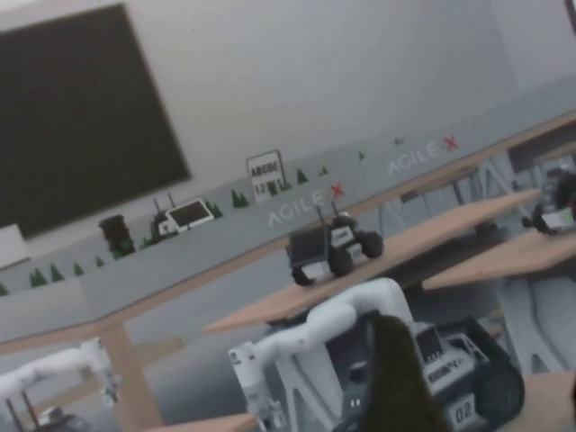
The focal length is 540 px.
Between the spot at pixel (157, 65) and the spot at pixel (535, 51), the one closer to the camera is the spot at pixel (157, 65).
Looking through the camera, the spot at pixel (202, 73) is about 0.43 m away.
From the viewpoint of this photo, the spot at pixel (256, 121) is 0.43 m away.
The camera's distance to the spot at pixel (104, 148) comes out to 0.41 m.
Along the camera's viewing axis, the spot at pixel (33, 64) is 0.40 m out.
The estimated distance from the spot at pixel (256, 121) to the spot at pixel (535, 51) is 0.28 m.
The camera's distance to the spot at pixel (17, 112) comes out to 0.40 m.
